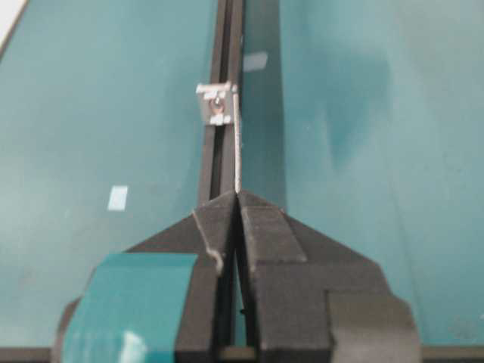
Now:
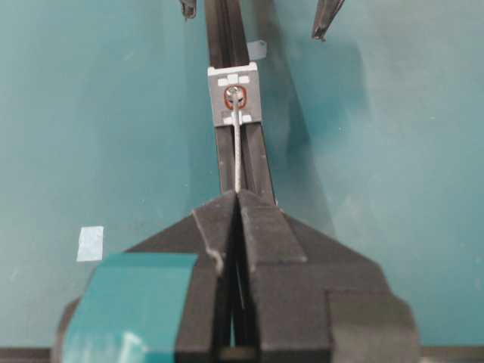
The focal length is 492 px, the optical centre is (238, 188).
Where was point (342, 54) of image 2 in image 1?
[323, 68]
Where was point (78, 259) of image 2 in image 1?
[108, 208]
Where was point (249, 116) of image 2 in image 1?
[228, 119]
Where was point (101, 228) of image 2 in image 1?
[126, 187]
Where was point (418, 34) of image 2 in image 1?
[388, 54]
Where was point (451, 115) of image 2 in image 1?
[394, 123]
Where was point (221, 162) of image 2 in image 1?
[206, 150]
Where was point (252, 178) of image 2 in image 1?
[222, 162]
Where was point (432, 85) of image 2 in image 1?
[386, 98]
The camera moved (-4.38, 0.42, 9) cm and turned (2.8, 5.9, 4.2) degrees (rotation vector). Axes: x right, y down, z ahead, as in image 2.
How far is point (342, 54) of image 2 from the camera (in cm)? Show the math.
In image 1: (323, 68)
Lens distortion: small
Without the rotation = (323, 68) rotated by (-2.8, -5.9, -4.2) degrees = (263, 90)
Disparity in x = 263 − 342 = -79 px
Pixels from centre = 263 − 238 = 25 px
Depth = (focal length × move right − pixels from centre × move ahead) ÷ disparity = (492 × (-4.38) − 25 × 9) ÷ (-79) = (-2154.96 − 225) ÷ (-79) = -2379.96 ÷ (-79) = 30.1 cm
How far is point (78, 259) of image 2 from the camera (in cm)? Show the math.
In image 1: (108, 208)
Lens distortion: small
Without the rotation = (108, 208) rotated by (-2.8, -5.9, -4.2) degrees = (54, 245)
Disparity in x = 54 − 78 = -24 px
Pixels from centre = 54 − 238 = -184 px
Depth = (focal length × move right − pixels from centre × move ahead) ÷ disparity = (492 × (-4.38) − (-184) × 9) ÷ (-24) = (-2154.96 − (-1656)) ÷ (-24) = -498.96 ÷ (-24) = 20.8 cm
